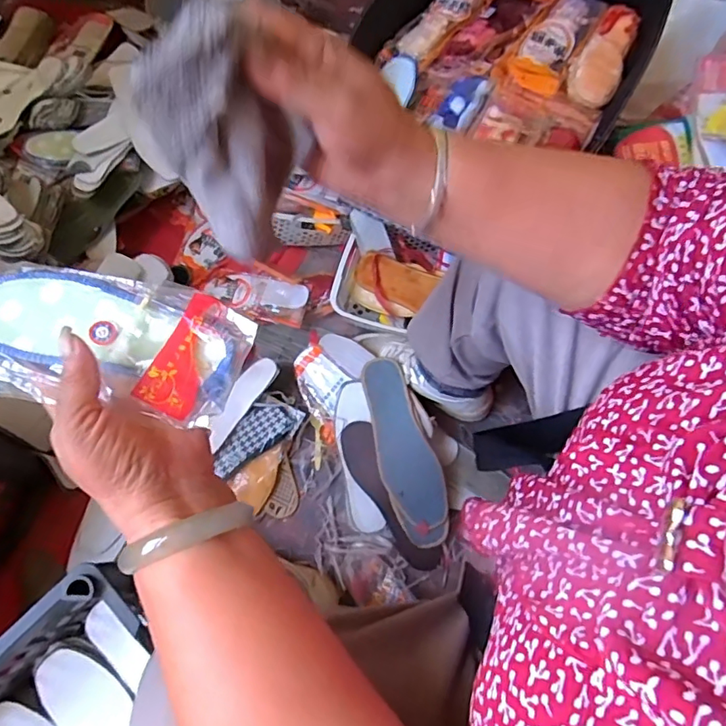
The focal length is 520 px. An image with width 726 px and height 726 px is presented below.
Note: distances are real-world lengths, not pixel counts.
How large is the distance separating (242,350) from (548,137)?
0.569 m

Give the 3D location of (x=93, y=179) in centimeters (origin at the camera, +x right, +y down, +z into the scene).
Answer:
(-42.8, -28.9, 78.7)

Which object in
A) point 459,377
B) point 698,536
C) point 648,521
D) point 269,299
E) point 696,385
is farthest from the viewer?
point 269,299

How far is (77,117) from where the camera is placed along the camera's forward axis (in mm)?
856

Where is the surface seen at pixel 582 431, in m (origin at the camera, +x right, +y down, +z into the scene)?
(0.131, 0.041, 0.324)

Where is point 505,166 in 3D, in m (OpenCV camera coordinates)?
(0.083, -0.117, 0.313)

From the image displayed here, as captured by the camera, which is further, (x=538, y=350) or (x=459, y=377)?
(x=459, y=377)

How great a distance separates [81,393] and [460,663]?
0.317 m

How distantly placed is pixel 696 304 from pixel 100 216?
0.850m

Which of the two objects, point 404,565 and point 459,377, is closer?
point 459,377

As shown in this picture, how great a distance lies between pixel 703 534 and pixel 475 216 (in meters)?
0.199

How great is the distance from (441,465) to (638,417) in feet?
1.678

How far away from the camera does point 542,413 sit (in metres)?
0.471

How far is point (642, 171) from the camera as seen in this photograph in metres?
0.338

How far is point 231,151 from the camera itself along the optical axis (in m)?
0.263

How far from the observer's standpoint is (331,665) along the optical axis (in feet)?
0.855

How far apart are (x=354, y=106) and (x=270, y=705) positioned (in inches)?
11.25

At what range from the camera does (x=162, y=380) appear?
29.7 centimetres

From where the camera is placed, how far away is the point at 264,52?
9.20 inches

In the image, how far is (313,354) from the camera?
847 millimetres

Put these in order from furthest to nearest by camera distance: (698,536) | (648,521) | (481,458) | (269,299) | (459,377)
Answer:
(269,299), (459,377), (481,458), (648,521), (698,536)

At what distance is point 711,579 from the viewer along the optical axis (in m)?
0.192

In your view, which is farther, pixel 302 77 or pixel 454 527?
pixel 454 527
